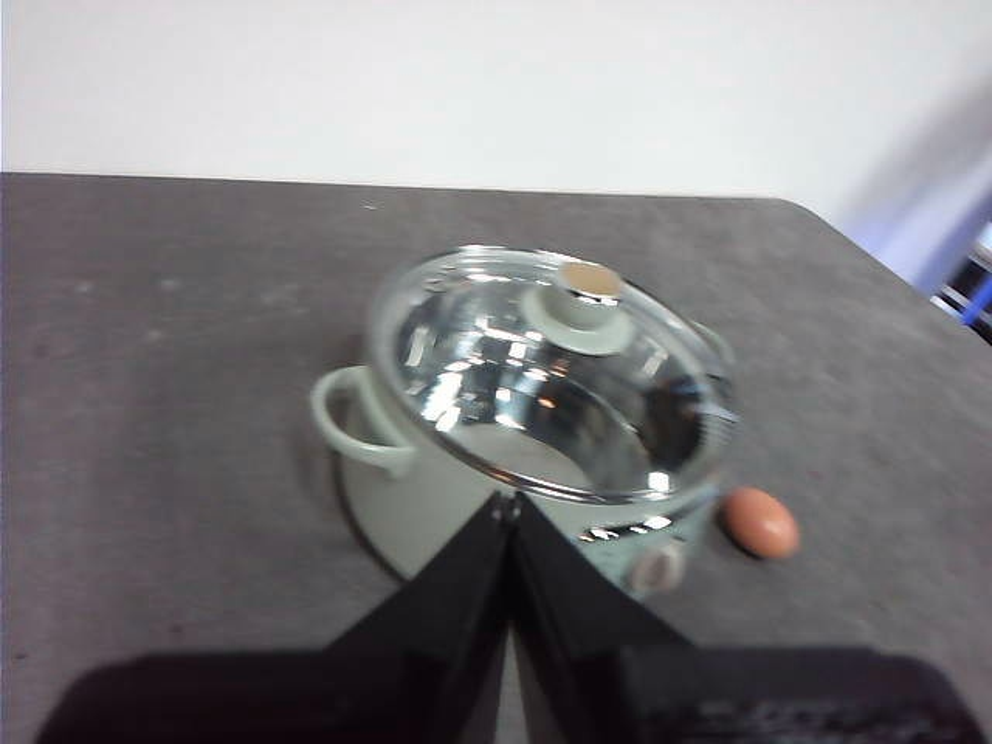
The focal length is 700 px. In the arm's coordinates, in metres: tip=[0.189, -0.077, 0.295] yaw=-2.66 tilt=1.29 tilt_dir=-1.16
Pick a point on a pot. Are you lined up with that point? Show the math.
Pot: pixel (450, 504)
Where the gripper would land if lowered vertically: below the image
Gap right in the image ≈ 0.010 m
Gap up in the image ≈ 0.158 m
Image right, in the arm's axes = (cos(yaw), sin(yaw)) = (cos(-2.66), sin(-2.66)) = (-0.886, -0.463)
Image up, in the arm's axes = (-sin(yaw), cos(yaw)) = (0.463, -0.886)
Move = gap right × image right + gap up × image up = 0.010 × (-0.886, -0.463) + 0.158 × (0.463, -0.886) = (0.064, -0.145) m
Target = tip + move = (0.189, -0.077) + (0.064, -0.145) = (0.253, -0.222) m
Distance to move = √(0.064² + (-0.145)²) = 0.158 m
Lined up (within 0.02 m)? 0.158 ≥ 0.02, so no
